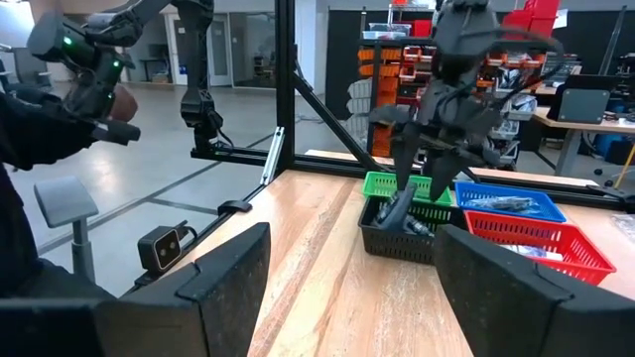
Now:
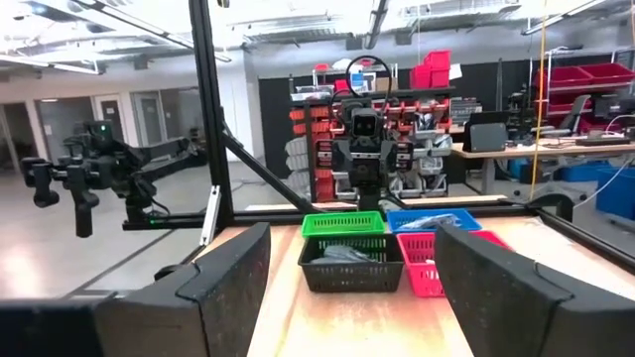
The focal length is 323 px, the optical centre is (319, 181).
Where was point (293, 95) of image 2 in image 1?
[364, 32]
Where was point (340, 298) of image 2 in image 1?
[395, 266]
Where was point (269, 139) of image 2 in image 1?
[332, 76]
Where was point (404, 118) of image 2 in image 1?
[485, 72]
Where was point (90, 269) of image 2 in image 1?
[159, 180]
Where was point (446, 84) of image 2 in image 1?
[547, 36]
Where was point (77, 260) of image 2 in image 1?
[148, 170]
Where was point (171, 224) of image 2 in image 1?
[234, 158]
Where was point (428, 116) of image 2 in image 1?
[514, 73]
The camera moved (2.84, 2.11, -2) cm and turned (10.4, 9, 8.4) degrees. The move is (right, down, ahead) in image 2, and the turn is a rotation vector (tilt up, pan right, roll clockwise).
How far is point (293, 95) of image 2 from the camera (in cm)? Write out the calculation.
Same point in image 1: (364, 32)
Lens distortion: small
Corrected for the turn = (364, 32) rotated by (-10.4, -9, -8.4) degrees = (295, 98)
Parallax in y = 98 - 95 = 3 px, too small to triangulate
Estimated depth: about 283.3 cm
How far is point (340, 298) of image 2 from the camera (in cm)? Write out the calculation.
Same point in image 1: (395, 266)
Lens distortion: small
Corrected for the turn = (395, 266) rotated by (-10.4, -9, -8.4) degrees = (362, 320)
Parallax in x = 362 - 340 = 22 px
Pixels from centre = 362 - 319 = 43 px
Depth = (focal length * move right - pixels from centre * move ahead) / parallax = (323 * 2.84 - 43 * (-2)) / 22 = (917.32 - (-86)) / 22 = 1003.32 / 22 = 45.6 cm
